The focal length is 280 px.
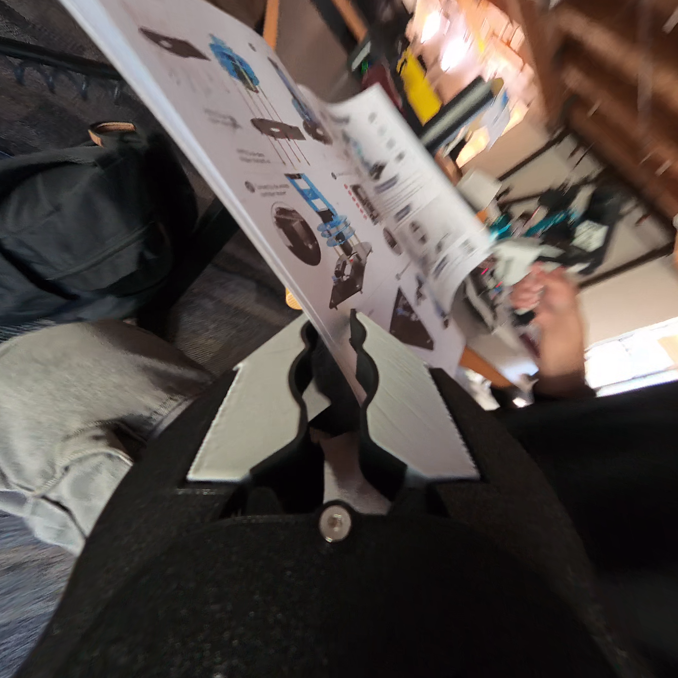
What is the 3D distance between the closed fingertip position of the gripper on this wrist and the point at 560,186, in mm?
696

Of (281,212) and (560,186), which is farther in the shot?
(560,186)

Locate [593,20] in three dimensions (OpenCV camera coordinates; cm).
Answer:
(395.2, -494.3, 441.2)

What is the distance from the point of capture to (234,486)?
0.201 ft

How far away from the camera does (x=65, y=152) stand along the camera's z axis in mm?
389

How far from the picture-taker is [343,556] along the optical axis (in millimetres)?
48

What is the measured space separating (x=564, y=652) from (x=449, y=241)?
42.5 cm

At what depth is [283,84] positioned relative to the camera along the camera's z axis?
0.22 meters

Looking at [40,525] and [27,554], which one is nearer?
[40,525]

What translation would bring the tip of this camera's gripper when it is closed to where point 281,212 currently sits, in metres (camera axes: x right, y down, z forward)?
(-0.030, -0.051, -0.007)

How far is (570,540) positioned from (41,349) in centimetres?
31.9

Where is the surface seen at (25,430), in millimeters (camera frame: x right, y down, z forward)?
(-223, 65, 202)

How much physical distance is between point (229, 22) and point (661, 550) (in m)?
0.48

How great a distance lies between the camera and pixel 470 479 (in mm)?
63

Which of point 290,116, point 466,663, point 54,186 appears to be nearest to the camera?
point 466,663

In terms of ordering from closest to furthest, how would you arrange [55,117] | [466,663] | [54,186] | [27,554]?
[466,663] < [54,186] < [27,554] < [55,117]

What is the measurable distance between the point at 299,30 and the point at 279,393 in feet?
1.83

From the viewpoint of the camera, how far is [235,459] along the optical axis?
66 millimetres

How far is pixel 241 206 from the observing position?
0.403 ft

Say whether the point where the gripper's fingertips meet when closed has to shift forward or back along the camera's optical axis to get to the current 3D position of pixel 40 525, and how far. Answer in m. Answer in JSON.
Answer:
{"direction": "forward", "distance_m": 0.055}

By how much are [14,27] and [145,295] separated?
1.04 meters

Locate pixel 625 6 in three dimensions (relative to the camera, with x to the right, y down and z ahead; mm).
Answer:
(4164, -4842, 4138)

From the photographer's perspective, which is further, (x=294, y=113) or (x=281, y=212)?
(x=294, y=113)

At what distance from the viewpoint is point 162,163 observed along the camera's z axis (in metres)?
0.48

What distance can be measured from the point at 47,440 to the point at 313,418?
0.983 ft

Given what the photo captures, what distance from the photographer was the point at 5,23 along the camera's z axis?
0.83m

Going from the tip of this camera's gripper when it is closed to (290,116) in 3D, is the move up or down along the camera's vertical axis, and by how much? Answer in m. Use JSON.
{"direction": "up", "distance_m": 0.147}
